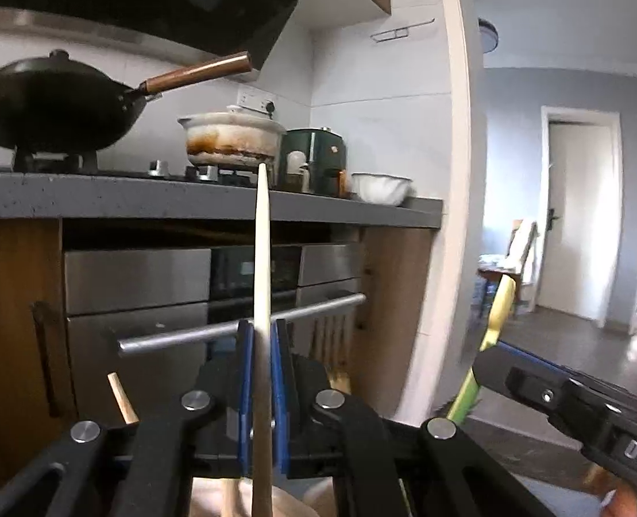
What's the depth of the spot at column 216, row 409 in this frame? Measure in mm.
77 mm
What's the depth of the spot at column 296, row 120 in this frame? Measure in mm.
1334 mm
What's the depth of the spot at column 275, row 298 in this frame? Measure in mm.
586 mm
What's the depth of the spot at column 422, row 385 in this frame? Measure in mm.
1145 mm
